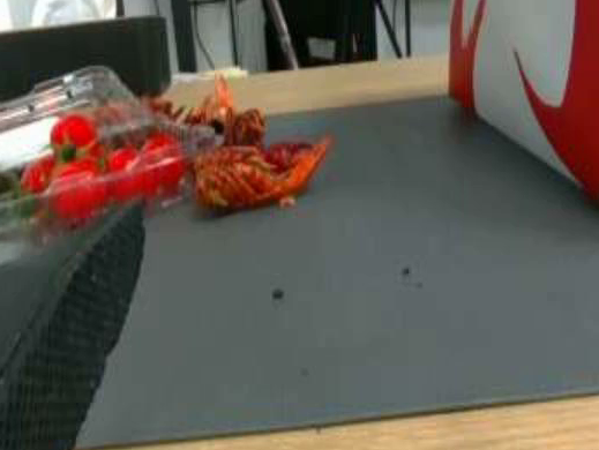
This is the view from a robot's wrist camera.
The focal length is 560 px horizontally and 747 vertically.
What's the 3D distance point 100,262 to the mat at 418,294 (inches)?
They're about 6.8 in apart.

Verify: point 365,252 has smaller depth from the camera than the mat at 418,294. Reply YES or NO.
NO

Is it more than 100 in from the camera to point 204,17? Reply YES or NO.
NO

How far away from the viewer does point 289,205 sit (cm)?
It's roughly 35.4 cm from the lens.

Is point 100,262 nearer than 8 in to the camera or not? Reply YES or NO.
YES

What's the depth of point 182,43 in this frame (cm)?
That's 139.6 cm.

